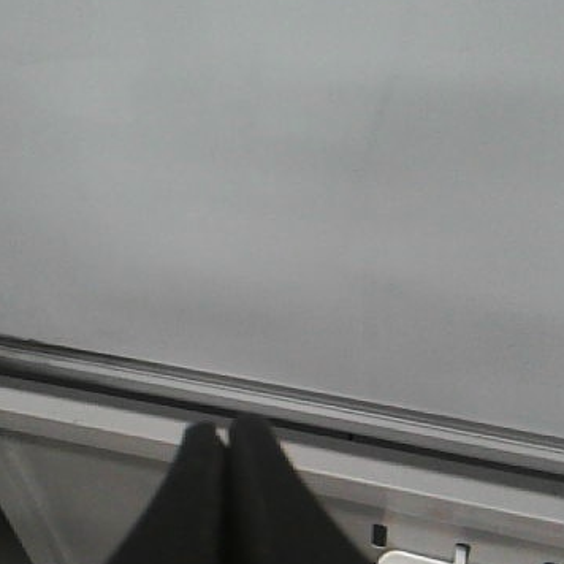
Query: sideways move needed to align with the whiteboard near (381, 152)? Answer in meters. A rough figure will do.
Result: 0.05 m right.
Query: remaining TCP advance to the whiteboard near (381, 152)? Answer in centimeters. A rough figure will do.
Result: 14 cm.
